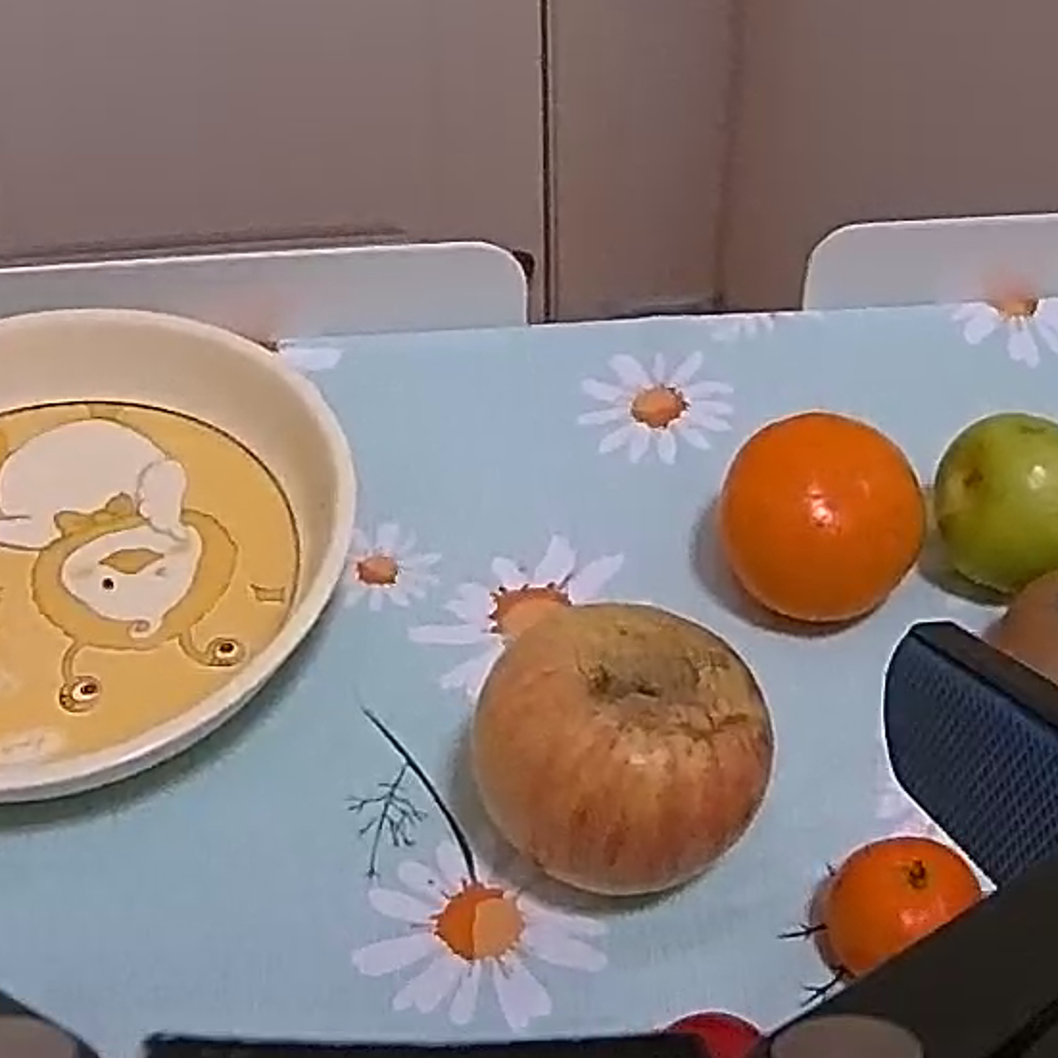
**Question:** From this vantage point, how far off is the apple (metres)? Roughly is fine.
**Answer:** Roughly 0.31 m.

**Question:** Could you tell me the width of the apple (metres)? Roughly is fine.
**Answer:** Around 0.07 m, I'd say.

